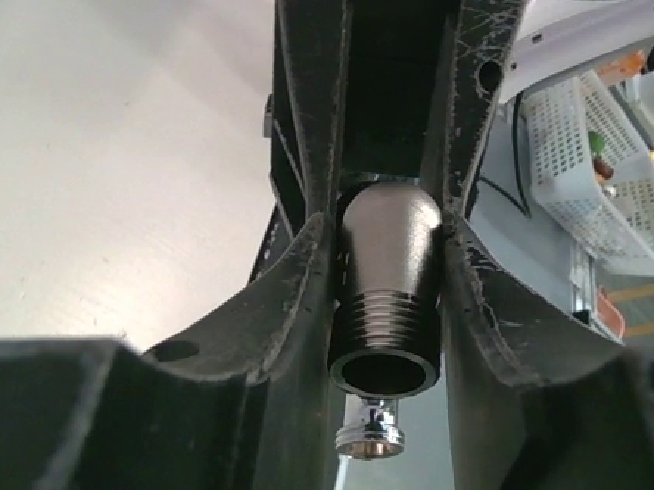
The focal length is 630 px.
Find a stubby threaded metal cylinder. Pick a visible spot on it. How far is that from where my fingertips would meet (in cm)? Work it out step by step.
Where the fingertips would meet: pixel (391, 227), depth ~ 14.9 cm
Stubby threaded metal cylinder: pixel (388, 327), depth ~ 11.6 cm
Ahead = object depth - fingertip depth = 11.6 - 14.9 = -3.3 cm
Right of the fingertips ~ 0.0 cm
Down from the fingertips ~ 1.4 cm
Distance = sqrt(ahead**2 + right**2 + down**2) = sqrt((-3.3)**2 + 0.0**2 + 1.4**2) = 3.6 cm
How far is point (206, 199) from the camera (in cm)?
45.9
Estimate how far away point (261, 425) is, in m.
0.057
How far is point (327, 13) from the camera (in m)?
0.183
